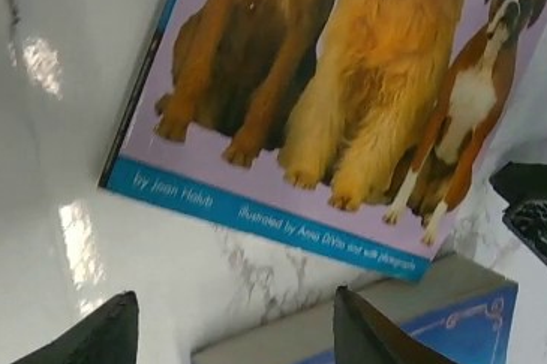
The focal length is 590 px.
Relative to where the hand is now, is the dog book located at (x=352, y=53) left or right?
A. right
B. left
A. right
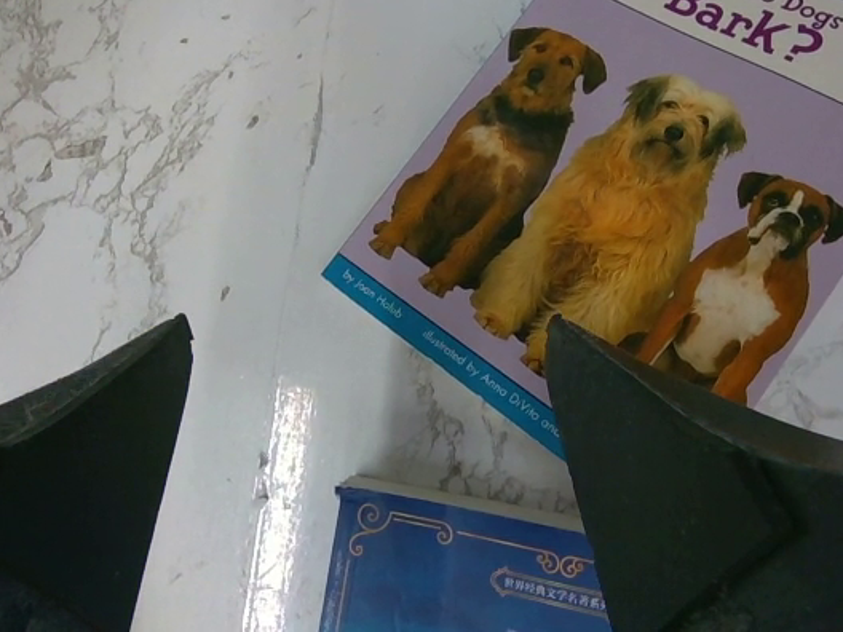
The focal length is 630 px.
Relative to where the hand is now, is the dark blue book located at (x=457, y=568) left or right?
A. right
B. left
A. right
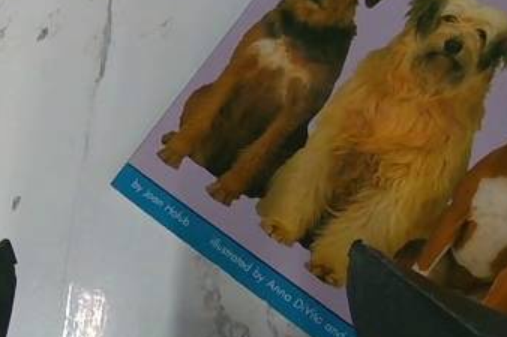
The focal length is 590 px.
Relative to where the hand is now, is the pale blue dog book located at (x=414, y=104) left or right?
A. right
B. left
A. right
